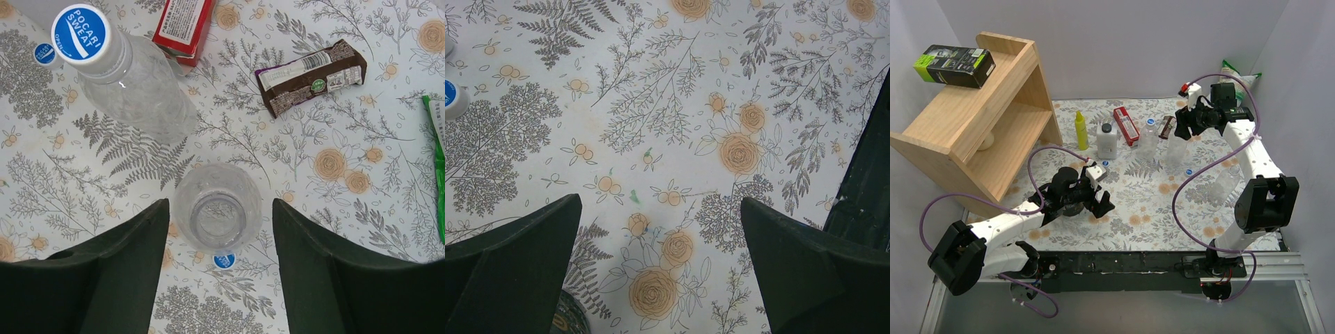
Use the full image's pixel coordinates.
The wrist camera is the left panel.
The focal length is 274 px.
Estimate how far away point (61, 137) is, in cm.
34.1
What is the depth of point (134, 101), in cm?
17.1
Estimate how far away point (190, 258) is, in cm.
34.1
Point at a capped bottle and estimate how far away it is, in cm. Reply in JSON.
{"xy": [129, 83], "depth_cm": 15.9}
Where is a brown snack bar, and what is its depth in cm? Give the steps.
Pixel: (313, 73)
Opposite edges: (261, 96), (363, 58)
Size in pixels = sqrt((363 - 261)^2 + (96 - 58)^2) = 109 px
True size: about 12.6 cm
Depth = focal length * true size / size in pixels = 274 * 12.6 / 109 = 31.7 cm
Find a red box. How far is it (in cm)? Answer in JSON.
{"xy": [184, 24], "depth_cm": 29.7}
